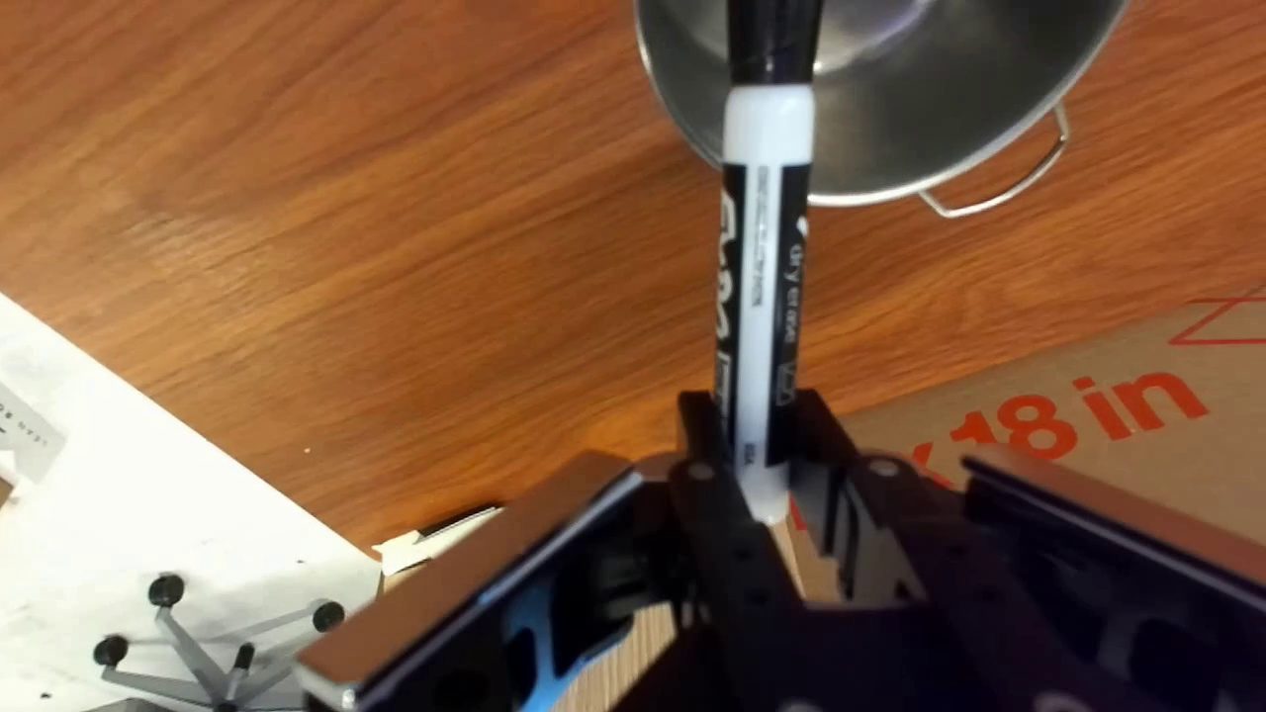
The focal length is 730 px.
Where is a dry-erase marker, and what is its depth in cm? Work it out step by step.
Location: (767, 141)
Edge pixels: (720, 258), (803, 261)
Size in pixels = √((803 − 720)² + (261 − 258)²) = 83 px
True size ≈ 1.6 cm
Distance = focal length × true size / size in pixels = 730 × 1.6 / 83 = 14.1 cm
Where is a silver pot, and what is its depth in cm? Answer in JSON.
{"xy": [943, 72], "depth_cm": 17.6}
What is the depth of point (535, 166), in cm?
22.7
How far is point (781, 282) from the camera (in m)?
0.139
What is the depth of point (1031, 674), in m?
0.074
